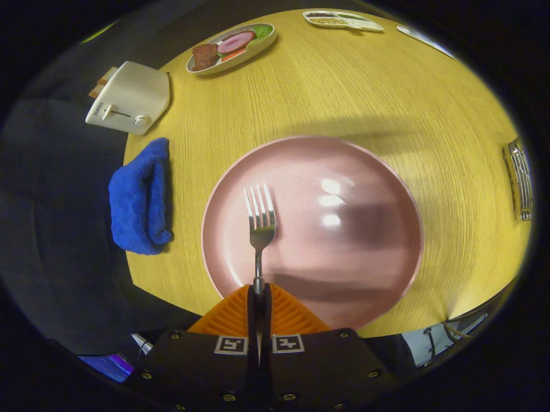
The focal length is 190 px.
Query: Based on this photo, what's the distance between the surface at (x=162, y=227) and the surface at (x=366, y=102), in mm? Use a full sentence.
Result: Going straight from the surface at (x=162, y=227) to the surface at (x=366, y=102) covers 297 millimetres.
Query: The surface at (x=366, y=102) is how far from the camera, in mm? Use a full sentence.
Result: As far as I can tell, the surface at (x=366, y=102) is 144 millimetres from the camera.
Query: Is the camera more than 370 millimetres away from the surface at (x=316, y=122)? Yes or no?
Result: No.
